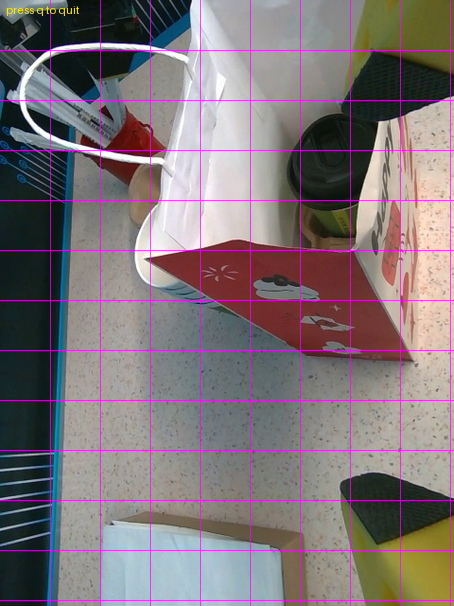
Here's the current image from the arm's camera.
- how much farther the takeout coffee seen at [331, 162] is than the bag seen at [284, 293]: 0.099 m.
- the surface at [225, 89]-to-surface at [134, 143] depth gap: 0.260 m.
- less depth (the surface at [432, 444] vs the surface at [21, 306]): The surface at [432, 444].
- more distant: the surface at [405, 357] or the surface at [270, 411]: The surface at [270, 411].
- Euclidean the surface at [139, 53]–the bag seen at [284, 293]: 0.813 m.
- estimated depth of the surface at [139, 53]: 0.785 m.
